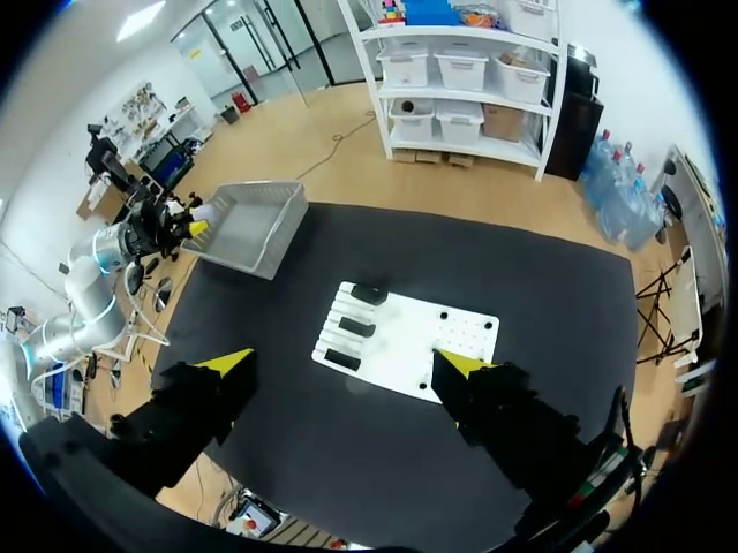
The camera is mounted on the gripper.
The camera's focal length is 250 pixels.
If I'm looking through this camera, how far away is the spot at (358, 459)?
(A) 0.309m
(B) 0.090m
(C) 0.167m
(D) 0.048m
(A)
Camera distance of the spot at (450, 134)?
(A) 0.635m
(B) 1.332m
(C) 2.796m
(B)
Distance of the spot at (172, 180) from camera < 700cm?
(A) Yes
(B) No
(A)
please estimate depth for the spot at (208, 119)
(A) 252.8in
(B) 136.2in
(B)
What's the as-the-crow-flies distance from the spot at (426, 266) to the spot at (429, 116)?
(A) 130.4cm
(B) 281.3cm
(A)
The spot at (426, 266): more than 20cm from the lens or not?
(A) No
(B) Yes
(B)
